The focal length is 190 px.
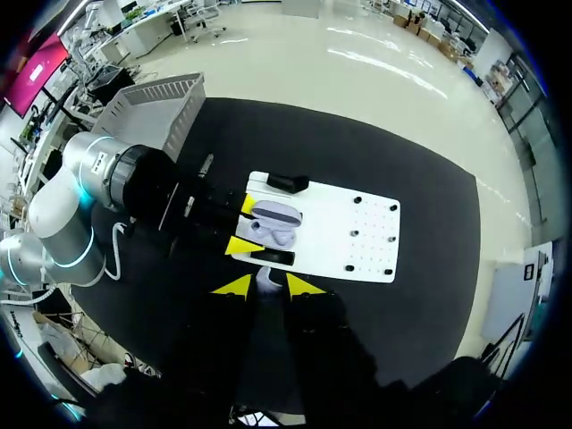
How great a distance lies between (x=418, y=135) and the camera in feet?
4.083

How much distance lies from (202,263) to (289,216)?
205mm

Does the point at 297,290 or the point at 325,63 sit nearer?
the point at 297,290

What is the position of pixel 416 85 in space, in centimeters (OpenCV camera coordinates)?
(174.7, -153.6, 146.6)

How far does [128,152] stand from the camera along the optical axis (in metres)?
0.126

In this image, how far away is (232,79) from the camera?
1.440 meters

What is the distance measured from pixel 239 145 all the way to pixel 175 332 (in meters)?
0.389

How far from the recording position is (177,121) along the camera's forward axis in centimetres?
31.2

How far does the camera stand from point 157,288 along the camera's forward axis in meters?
0.283

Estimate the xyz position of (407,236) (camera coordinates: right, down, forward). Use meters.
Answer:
(0.263, 0.055, 0.306)

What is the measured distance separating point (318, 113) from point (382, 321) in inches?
17.75

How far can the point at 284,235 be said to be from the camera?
17.4 centimetres

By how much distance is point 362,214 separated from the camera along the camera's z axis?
31.3 cm

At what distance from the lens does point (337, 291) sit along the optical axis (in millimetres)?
285

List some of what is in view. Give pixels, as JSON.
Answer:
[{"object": "earbud", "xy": [267, 278]}]

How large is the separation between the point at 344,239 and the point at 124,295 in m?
0.457

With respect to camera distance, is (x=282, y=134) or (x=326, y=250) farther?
(x=282, y=134)

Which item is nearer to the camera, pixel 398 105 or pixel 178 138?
pixel 178 138
